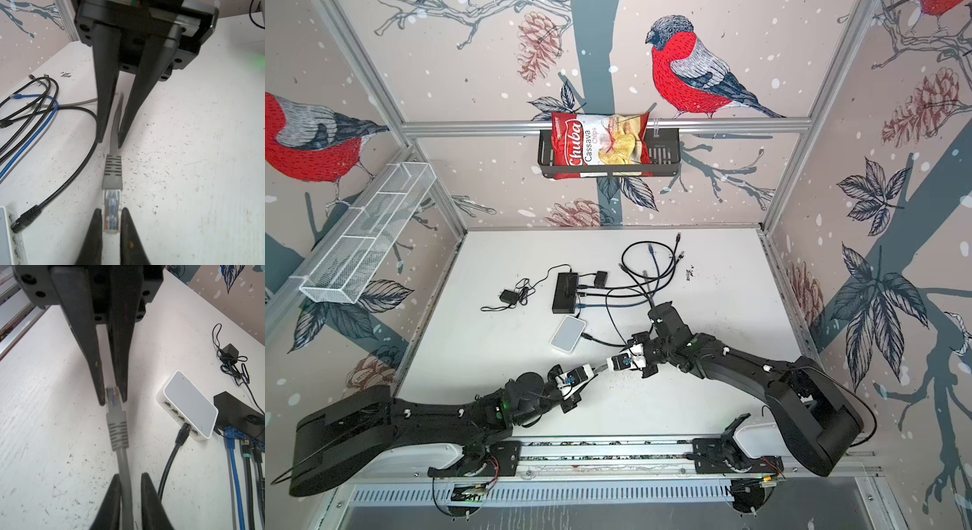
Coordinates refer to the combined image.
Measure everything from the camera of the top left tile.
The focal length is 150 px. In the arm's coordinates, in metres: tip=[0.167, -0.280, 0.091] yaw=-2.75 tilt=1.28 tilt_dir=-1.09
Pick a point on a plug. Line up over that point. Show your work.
Plug: pixel (111, 211)
Where the gripper would land: (109, 215)
Offset right in the image: about 0.005 m
Offset up in the image: about -0.001 m
Image right, in the arm's axes = (cos(yaw), sin(yaw)) = (cos(-2.75), sin(-2.75)) = (-0.924, -0.382)
Image up, in the arm's axes = (-sin(yaw), cos(yaw)) = (0.382, -0.924)
Move = offset right * image right + offset up * image up = 0.005 * (-0.924, -0.382) + (-0.001) * (0.382, -0.924) = (-0.005, -0.001) m
Target = tip + move = (0.167, -0.280) + (-0.005, -0.001) = (0.162, -0.281) m
Distance to move = sqrt((-0.005)^2 + (-0.001)^2) = 0.005 m
Lined up before moving (within 0.02 m)? 0.005 < 0.02, so yes
